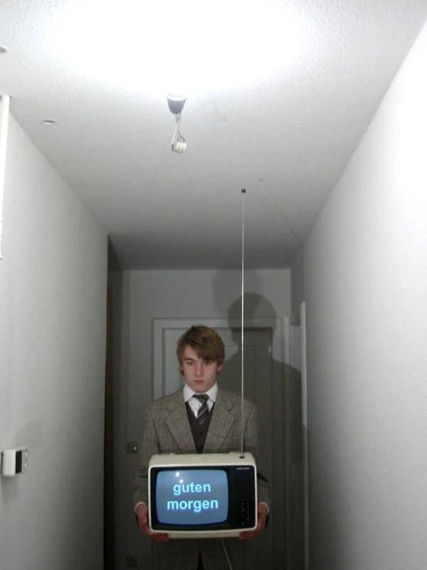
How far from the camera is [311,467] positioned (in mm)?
3131

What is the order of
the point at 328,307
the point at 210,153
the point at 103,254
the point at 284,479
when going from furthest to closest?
1. the point at 284,479
2. the point at 103,254
3. the point at 328,307
4. the point at 210,153

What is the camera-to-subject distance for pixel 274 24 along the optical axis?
1.32 meters

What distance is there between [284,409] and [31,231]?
2492 millimetres

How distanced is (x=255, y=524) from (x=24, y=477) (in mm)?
698

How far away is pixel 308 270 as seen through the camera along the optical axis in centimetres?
313

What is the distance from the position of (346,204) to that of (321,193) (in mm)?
335

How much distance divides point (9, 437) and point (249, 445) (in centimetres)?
94

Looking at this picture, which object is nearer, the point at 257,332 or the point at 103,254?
the point at 103,254

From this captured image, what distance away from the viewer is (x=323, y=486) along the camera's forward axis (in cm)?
270

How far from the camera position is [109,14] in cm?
128

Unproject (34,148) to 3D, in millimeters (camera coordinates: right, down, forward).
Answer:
(-544, -414, 1972)

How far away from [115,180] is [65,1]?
1.10m

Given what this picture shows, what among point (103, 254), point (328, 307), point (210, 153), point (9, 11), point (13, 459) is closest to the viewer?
point (9, 11)

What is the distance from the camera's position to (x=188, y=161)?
2143mm

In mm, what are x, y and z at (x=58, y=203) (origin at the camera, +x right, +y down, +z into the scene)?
(-536, -284, 2252)

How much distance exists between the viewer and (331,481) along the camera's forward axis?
248cm

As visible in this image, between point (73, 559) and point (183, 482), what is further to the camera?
point (73, 559)

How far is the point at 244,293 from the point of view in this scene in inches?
163

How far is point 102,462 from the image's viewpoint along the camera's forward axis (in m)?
2.95

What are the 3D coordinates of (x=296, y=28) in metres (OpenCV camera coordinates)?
(0.17, -0.53, 1.33)

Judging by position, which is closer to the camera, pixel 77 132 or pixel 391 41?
pixel 391 41

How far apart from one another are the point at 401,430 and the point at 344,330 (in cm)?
75
